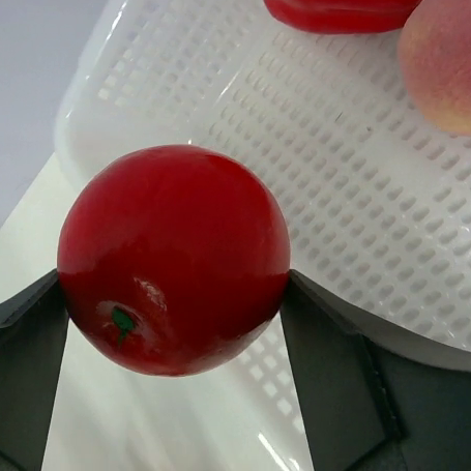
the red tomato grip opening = 7.2 cm
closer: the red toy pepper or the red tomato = the red tomato
